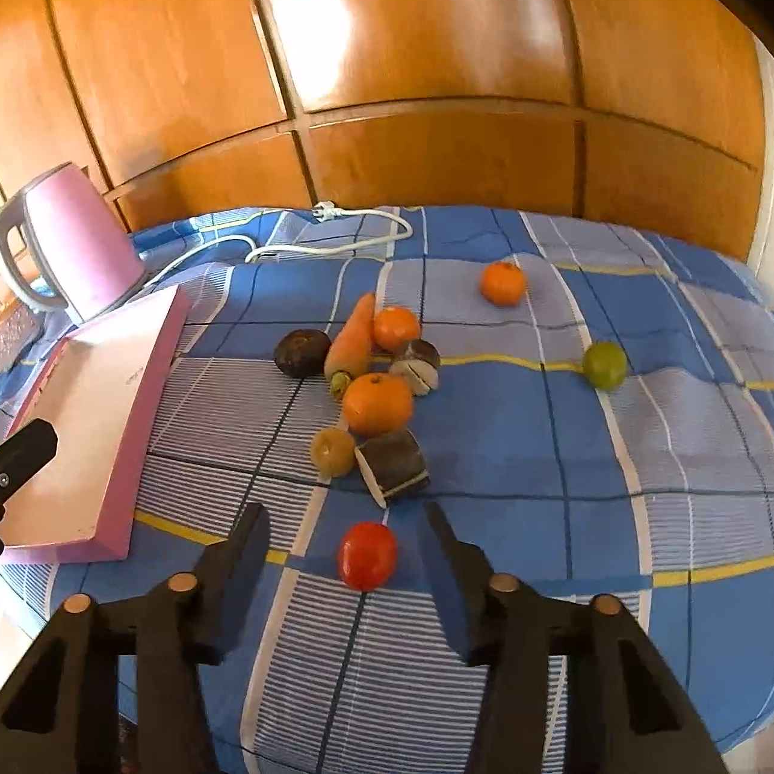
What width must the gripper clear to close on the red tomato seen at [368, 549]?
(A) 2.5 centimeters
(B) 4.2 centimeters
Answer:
A
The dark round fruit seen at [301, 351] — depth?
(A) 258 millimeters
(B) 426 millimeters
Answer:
A
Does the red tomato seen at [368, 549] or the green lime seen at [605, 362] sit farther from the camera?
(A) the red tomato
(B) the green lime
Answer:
B
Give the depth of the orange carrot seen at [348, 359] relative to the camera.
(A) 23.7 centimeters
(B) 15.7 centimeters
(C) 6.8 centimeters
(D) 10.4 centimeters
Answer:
A
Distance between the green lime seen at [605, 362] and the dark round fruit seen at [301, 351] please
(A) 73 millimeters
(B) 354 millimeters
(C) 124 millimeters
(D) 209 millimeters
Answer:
D
